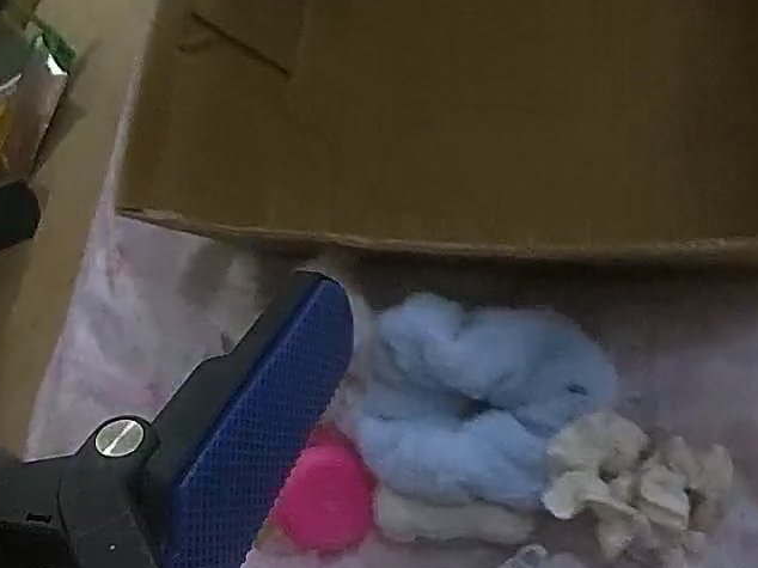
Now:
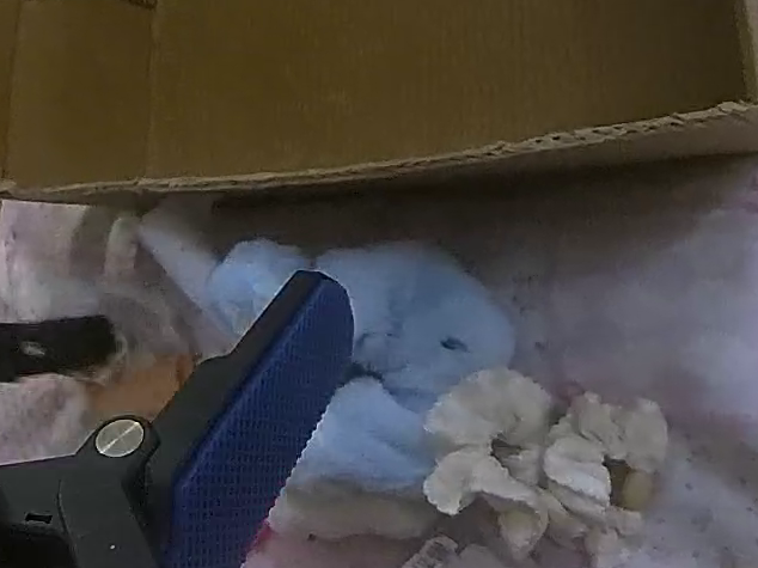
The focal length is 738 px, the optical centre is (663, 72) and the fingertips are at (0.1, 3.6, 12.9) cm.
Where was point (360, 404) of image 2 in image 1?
[493, 429]
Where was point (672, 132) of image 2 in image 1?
out of view
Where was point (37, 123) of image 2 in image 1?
[183, 163]
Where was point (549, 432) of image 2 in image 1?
[641, 464]
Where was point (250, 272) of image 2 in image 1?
[422, 319]
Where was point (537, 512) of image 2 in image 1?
[632, 521]
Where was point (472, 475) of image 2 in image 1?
[584, 489]
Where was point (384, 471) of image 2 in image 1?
[505, 483]
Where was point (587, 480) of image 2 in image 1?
[672, 500]
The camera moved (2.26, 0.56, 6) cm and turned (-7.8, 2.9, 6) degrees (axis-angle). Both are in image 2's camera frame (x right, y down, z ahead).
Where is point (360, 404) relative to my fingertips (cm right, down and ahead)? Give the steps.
In image 1: (493, 429)
Lens distortion: too large to triangulate
Depth ~ 15.9 cm
Right of the camera ~ -7.6 cm
Down from the camera ~ 8.3 cm
From the fingertips = (right, down, depth) - fingertips = (-7.6, 8.3, 15.9) - (0.1, 3.6, 12.9) = (-7.7, 4.7, 3.0) cm
Would the fingertips close on that exact spot? no
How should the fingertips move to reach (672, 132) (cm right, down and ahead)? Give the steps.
In image 1: out of view, so can't triangulate
Depth ~ 14.0 cm
Right of the camera = (x - centre x) * depth / focal length = (672 - 663) * 14.0 / 738 = 0.2 cm
Down from the camera = (y - centre y) * depth / focal length = (132 - 72) * 14.0 / 738 = 1.1 cm
From the fingertips = (right, down, depth) - fingertips = (0.2, 1.1, 14.0) - (0.1, 3.6, 12.9) = (0.1, -2.5, 1.1) cm
Would the fingertips close on that exact spot? no
